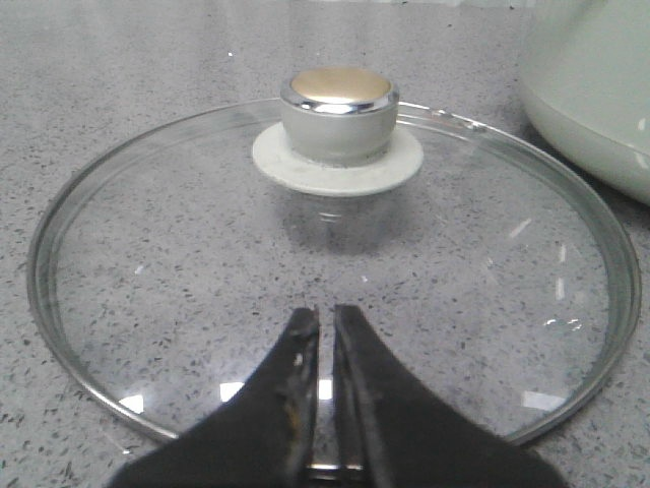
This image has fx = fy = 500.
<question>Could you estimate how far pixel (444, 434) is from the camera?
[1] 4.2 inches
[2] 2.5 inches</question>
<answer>[2]</answer>
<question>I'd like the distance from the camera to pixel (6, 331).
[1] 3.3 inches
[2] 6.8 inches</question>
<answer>[2]</answer>
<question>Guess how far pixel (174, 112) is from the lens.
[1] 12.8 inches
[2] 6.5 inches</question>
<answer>[1]</answer>
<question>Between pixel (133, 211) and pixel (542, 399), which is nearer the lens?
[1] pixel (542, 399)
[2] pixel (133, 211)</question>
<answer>[1]</answer>
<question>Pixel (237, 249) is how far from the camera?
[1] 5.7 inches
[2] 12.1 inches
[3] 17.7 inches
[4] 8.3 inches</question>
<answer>[4]</answer>
